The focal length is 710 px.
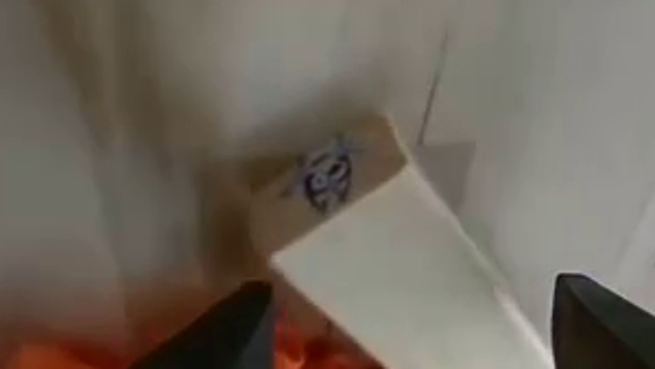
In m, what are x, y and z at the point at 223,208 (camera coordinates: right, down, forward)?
(-0.016, 0.004, 0.108)

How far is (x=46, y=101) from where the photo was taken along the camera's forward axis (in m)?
0.091

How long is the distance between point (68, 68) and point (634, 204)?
0.099 meters

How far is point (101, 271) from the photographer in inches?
4.32

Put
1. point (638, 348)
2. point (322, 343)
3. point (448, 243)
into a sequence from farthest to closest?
point (322, 343), point (448, 243), point (638, 348)

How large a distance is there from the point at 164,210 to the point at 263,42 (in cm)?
3.0

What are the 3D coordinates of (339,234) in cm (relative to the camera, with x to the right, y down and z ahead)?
(0.2, 0.7, 9.7)

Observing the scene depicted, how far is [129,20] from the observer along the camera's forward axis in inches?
3.41

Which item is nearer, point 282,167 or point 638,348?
point 638,348

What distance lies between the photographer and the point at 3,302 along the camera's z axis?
0.357 ft

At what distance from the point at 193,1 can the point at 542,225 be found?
75 millimetres

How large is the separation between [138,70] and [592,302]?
0.066 metres

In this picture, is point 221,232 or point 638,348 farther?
point 221,232

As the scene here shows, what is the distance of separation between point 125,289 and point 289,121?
0.039 m

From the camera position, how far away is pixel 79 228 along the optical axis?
0.340 ft

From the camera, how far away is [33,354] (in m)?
0.114

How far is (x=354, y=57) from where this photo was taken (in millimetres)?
97

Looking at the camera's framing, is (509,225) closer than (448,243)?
No

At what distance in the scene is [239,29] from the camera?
0.091 m

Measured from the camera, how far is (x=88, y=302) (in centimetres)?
11.3

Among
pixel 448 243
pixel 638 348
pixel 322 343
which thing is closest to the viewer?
pixel 638 348

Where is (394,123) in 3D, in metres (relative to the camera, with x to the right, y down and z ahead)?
(0.010, -0.009, 0.106)
